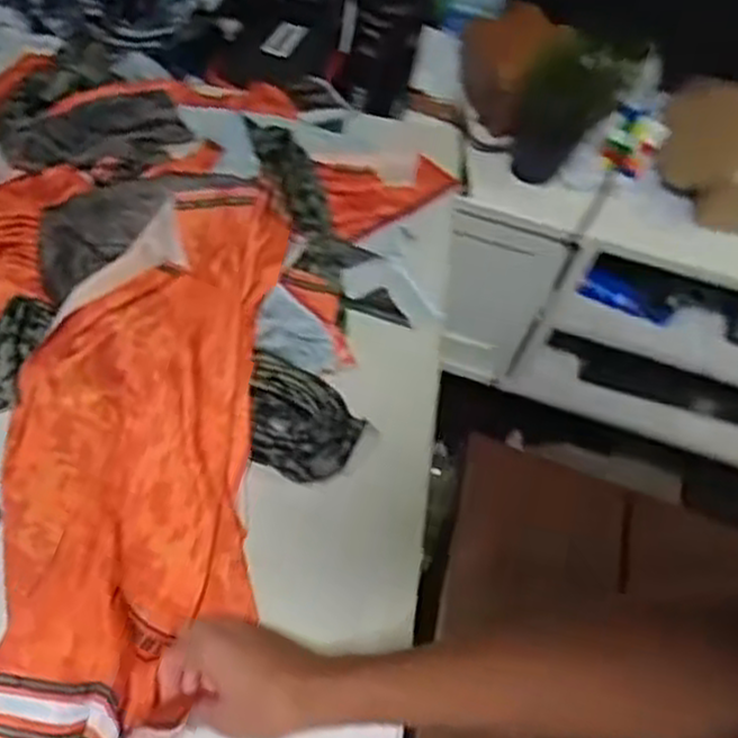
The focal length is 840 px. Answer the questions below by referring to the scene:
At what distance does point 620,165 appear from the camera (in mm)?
1143

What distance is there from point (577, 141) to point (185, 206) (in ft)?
1.867

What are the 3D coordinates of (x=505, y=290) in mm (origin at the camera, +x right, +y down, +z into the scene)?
(187, -111, 1232)

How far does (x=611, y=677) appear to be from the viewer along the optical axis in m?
0.422

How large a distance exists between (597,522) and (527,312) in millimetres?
328

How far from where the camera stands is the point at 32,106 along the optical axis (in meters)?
0.877

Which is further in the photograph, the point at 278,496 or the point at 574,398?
the point at 574,398

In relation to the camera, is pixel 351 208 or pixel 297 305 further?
pixel 351 208

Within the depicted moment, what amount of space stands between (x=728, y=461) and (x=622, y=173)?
499 millimetres

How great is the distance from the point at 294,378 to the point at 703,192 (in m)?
0.633

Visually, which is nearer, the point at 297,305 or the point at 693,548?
the point at 297,305

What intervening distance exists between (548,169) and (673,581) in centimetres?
52.6

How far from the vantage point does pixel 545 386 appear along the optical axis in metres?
1.406

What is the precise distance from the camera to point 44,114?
87.8 cm

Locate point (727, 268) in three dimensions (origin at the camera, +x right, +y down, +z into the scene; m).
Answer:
(0.436, -0.126, 1.127)

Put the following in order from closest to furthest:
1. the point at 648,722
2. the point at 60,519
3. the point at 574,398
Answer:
the point at 648,722, the point at 60,519, the point at 574,398

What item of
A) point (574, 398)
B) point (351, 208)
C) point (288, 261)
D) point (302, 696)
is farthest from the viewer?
point (574, 398)

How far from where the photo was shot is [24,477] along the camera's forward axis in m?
0.665

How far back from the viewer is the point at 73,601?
0.603 meters

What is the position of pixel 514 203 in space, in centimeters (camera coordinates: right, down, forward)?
(18.0, -21.2, 111.2)

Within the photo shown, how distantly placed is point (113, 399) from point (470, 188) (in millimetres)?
571

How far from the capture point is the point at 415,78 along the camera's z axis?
119.9cm

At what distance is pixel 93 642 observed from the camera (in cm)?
58.3
